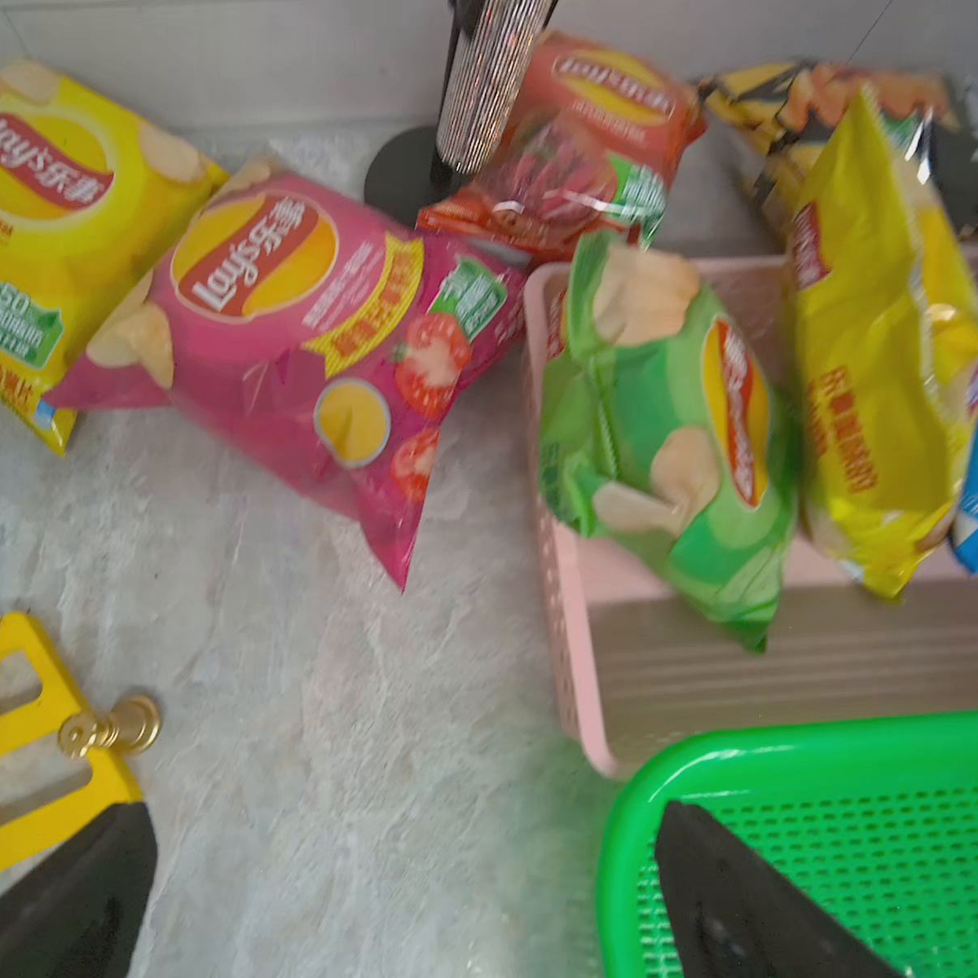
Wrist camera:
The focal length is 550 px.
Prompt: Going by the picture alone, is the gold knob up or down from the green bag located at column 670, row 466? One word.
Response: down

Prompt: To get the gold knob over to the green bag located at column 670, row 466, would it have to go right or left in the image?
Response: right

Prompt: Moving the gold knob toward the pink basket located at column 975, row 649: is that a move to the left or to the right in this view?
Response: right

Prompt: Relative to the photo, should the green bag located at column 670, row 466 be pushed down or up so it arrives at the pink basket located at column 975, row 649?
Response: down

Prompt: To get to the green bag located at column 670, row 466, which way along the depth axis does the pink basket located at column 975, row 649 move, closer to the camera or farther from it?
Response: closer

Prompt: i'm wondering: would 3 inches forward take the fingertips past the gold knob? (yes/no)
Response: no

